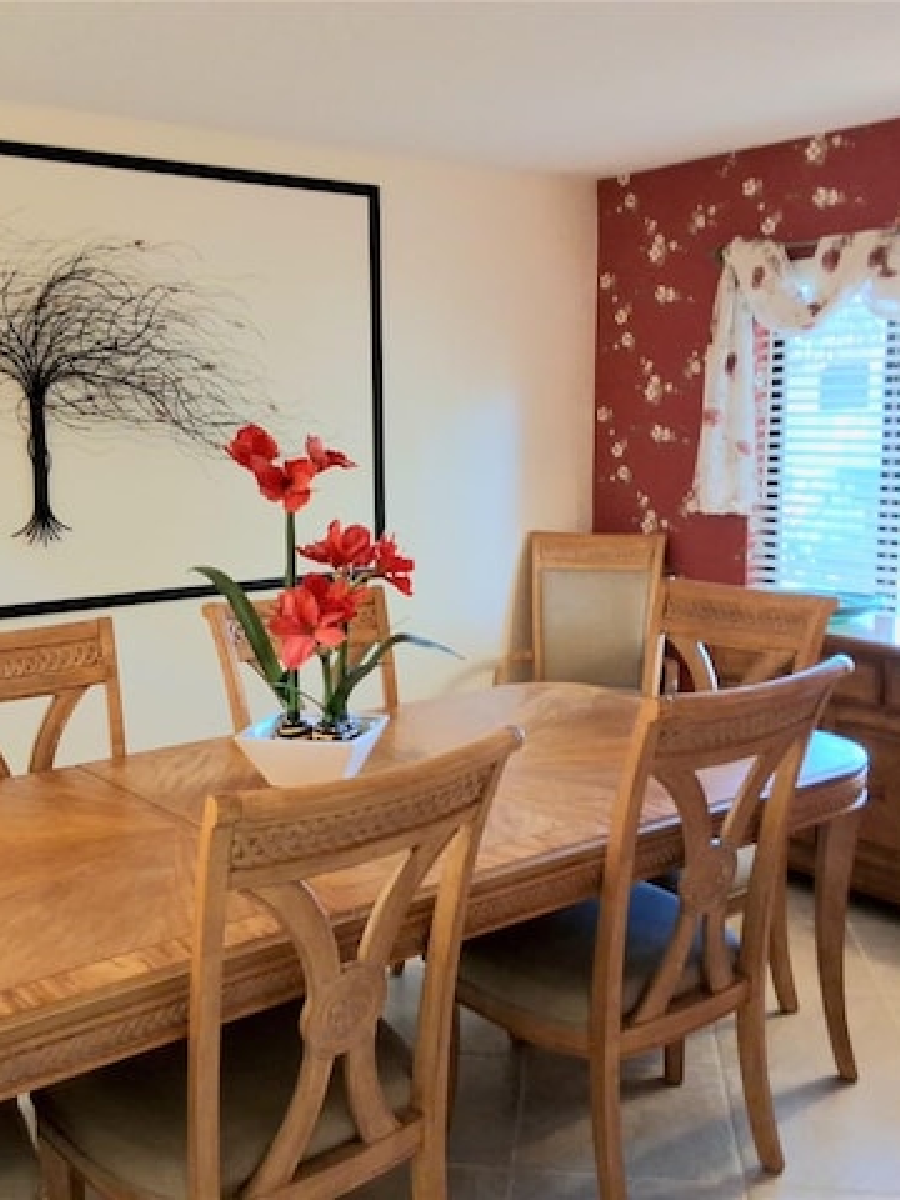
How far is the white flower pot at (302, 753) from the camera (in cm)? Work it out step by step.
Edges: (233, 738), (383, 734)
Physical size: about 25.7 cm
Size in pixels = sqrt((383 - 233)^2 + (738 - 734)^2) = 150 px
Focal length: about 1200 px
Depth = focal length * physical size / size in pixels = 1200 * 25.7 / 150 = 205.6 cm
